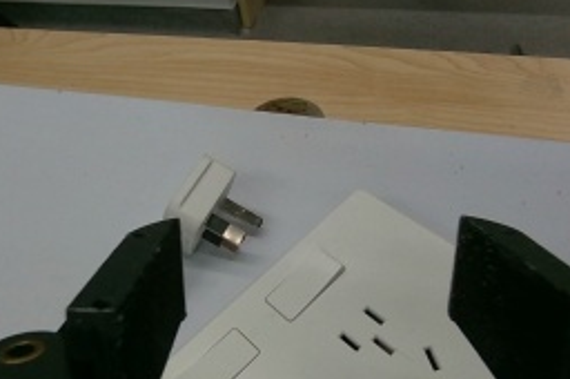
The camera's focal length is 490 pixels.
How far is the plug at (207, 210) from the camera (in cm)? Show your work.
True size ≈ 3.7 cm
Opposite edges: (189, 178), (231, 251)
Size in pixels = √((231 - 189)² + (251 - 178)²) = 84 px
Distance from the camera = focal length × true size / size in pixels = 490 × 3.7 / 84 = 21.6 cm
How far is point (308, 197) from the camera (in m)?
0.23
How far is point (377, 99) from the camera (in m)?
0.30
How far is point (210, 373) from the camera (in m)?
0.16
